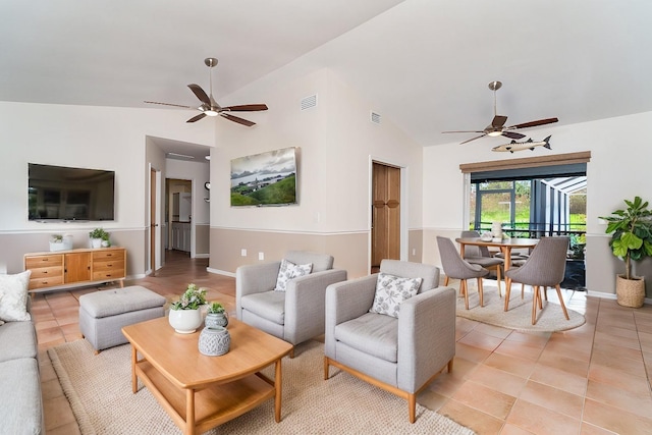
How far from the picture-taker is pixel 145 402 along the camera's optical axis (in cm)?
195

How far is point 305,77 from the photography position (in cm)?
456

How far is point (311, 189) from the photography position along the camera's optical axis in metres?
4.48

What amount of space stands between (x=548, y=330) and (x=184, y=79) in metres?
5.15

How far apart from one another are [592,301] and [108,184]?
23.8ft

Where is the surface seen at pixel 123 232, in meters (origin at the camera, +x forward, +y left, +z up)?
(5.23, 3.31, -0.25)

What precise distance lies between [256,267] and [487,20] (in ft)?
11.0

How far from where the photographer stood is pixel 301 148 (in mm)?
4613

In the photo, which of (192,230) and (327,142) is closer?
(327,142)

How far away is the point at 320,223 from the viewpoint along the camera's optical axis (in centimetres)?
437

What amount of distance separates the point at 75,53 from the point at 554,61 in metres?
5.14

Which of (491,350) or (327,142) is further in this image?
(327,142)

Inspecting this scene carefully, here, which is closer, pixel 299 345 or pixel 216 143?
pixel 299 345

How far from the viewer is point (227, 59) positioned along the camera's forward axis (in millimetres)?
3832

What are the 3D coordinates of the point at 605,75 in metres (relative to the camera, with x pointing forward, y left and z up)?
(3.72, -3.26, 1.65)

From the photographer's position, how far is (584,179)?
30.6ft

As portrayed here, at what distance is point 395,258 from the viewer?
6.13 meters

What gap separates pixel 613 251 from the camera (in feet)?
13.8

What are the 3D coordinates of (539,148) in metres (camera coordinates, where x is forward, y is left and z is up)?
(5.15, -3.44, 1.12)

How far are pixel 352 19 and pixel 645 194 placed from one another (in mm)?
4512

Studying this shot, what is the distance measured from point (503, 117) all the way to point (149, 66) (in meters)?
4.15

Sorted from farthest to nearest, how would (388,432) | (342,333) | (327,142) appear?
(327,142) → (342,333) → (388,432)

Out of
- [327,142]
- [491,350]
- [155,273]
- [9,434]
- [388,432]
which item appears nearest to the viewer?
[9,434]
